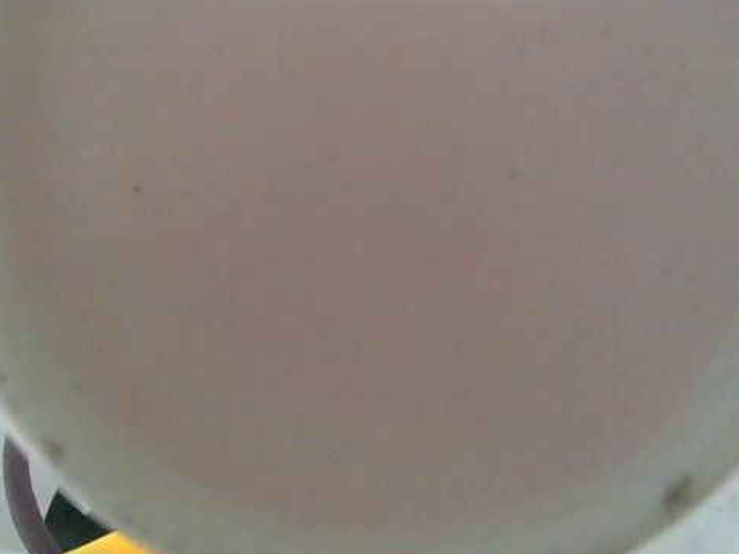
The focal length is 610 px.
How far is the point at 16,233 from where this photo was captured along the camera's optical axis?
5.5cm

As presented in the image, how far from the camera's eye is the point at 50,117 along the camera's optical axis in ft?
0.184

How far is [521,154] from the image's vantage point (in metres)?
0.059

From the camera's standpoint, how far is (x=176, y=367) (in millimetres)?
55

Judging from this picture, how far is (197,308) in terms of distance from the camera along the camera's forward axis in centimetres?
5.6

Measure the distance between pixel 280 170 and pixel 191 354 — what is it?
0.019 meters

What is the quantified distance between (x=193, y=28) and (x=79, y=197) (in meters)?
0.019

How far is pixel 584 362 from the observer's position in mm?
57

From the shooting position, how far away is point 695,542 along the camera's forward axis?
16.46 inches

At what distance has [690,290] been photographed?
0.058 m

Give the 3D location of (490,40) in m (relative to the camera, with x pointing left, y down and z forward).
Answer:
(-0.012, -0.023, 0.058)

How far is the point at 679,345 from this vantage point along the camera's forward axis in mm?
58

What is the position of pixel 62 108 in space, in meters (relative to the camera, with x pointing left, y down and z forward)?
(0.029, -0.016, 0.056)

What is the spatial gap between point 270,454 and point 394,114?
33 millimetres

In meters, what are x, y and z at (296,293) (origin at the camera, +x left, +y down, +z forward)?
(0.007, 0.001, 0.056)

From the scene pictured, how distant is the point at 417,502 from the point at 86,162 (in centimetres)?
4.4

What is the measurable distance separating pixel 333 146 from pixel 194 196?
0.014m
